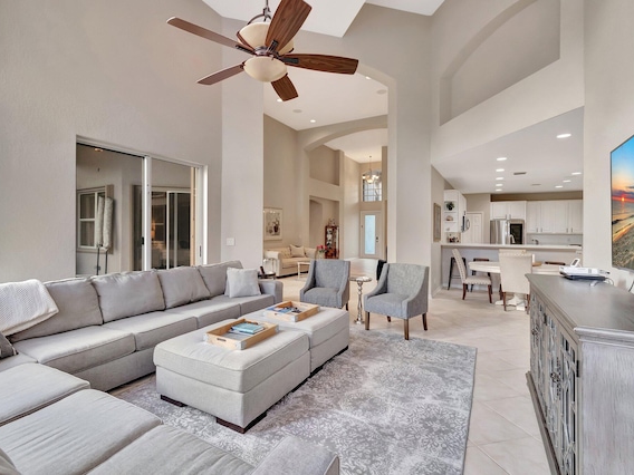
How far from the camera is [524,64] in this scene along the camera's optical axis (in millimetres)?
5306

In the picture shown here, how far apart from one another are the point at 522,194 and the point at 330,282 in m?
8.53

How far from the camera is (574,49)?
11.1 feet

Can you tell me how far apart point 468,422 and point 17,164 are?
14.4ft

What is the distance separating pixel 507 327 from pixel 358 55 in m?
4.96

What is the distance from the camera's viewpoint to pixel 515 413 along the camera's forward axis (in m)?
2.38

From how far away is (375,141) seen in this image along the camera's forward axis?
11.5 metres

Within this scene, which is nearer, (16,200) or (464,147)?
(16,200)

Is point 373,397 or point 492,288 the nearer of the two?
point 373,397

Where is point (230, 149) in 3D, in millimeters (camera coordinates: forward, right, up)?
(5442, -1446, 1458)

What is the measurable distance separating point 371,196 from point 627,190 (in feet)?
43.3

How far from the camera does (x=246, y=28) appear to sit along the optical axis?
252 cm

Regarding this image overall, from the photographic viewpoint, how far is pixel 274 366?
7.51ft

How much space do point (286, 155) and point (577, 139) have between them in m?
7.15

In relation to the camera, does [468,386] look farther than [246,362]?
Yes

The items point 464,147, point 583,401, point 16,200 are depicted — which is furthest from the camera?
point 464,147

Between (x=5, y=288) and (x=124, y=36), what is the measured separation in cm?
318

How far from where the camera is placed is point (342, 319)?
3320 mm

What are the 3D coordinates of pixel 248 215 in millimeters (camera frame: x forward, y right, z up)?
(5589, -1178, 372)

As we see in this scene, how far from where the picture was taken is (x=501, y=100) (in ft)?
14.5

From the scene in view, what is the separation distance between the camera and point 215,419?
2.20 meters

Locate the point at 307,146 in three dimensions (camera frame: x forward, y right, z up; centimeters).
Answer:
(1035, -31, 286)

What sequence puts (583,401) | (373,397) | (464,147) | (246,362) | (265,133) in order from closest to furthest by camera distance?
(583,401) → (246,362) → (373,397) → (464,147) → (265,133)
